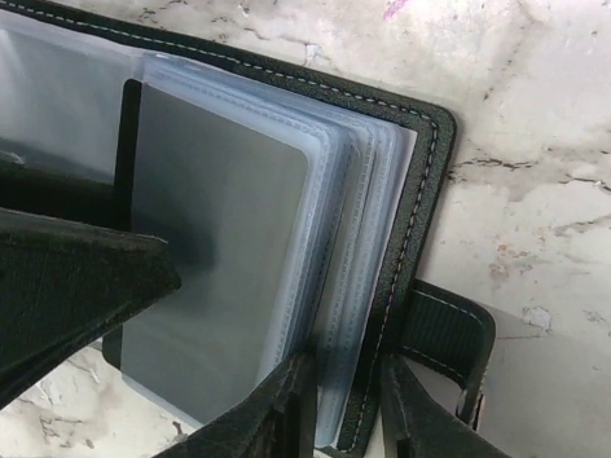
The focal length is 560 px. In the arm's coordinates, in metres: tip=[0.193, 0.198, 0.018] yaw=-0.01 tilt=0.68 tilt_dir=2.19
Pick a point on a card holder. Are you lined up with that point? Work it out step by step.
Card holder: pixel (429, 326)
Spot straight below the gripper: (345, 365)
Gap right in the image ≈ 0.021 m
Gap up in the image ≈ 0.013 m
Image right, in the arm's axes = (cos(yaw), sin(yaw)) = (cos(-0.01), sin(-0.01)) = (1.000, -0.010)
Image up, in the arm's axes = (-sin(yaw), cos(yaw)) = (0.010, 1.000)
Move = gap right · image right + gap up · image up = 0.021 · (1.000, -0.010) + 0.013 · (0.010, 1.000) = (0.021, 0.013) m
New position = tip + move = (0.193, 0.198) + (0.021, 0.013) = (0.214, 0.211) m
Distance to move = √(0.021² + 0.013²) = 0.025 m
Lined up (within 0.02 m)? 0.025 ≥ 0.02, so no
